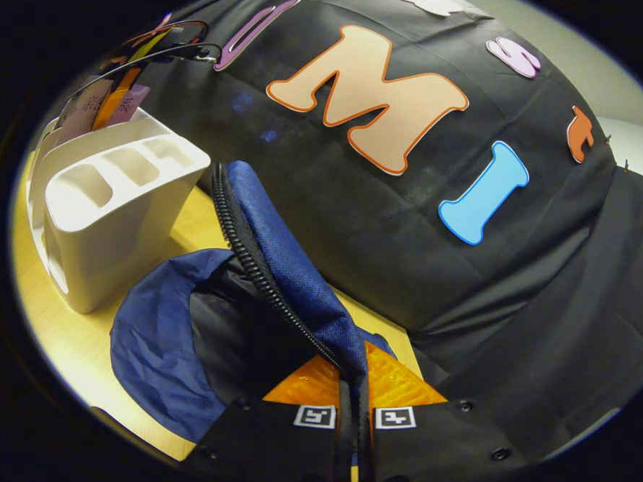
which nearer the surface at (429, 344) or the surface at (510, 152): surface at (510, 152)
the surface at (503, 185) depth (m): 0.416
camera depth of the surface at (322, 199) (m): 0.501
